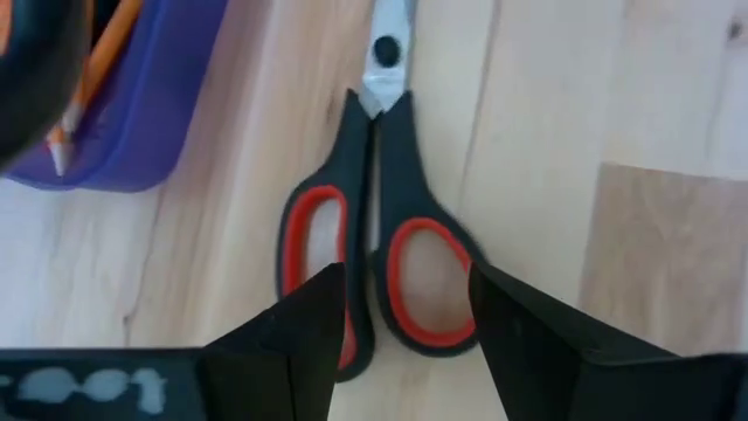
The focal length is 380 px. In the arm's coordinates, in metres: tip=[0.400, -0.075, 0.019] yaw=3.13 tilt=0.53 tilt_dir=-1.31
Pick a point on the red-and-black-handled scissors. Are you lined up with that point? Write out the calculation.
Red-and-black-handled scissors: at (403, 187)
Going straight down, the gripper lands at: (415, 279)
Error right in the image ≈ -0.003 m
Error up in the image ≈ 0.031 m
Image right, in the arm's axes = (cos(yaw), sin(yaw)) = (cos(3.13), sin(3.13)) = (-1.000, 0.012)
Image up, in the arm's axes = (-sin(yaw), cos(yaw)) = (-0.012, -1.000)
Move = error right · image right + error up · image up = -0.003 · (-1.000, 0.012) + 0.031 · (-0.012, -1.000) = (0.003, -0.031) m
Target = tip + move = (0.400, -0.075) + (0.003, -0.031) = (0.403, -0.106) m
Length of the move = √(0.003² + (-0.031)²) = 0.031 m
Lined up (within 0.02 m)? 0.031 ≥ 0.02, so no
